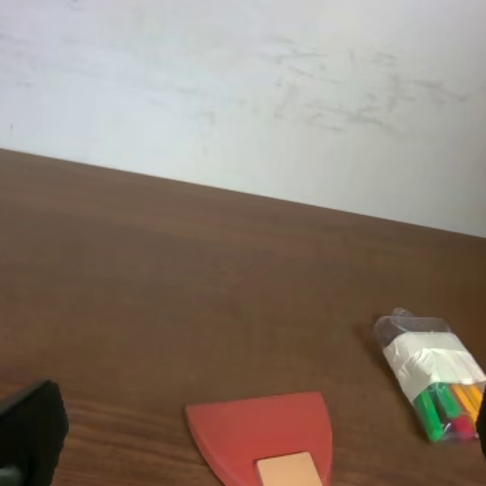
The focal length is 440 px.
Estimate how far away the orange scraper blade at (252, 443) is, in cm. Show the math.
Real size ≈ 8.5 cm
Endpoints: (199, 448), (331, 437)
Apparent size = √((331 - 199)² + (448 - 437)²) = 132 px
Depth = focal length · real size / apparent size = 440 · 8.5 / 132 = 28.3 cm
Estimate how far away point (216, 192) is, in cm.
61.4
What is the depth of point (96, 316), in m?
0.358
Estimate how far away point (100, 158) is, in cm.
60.8
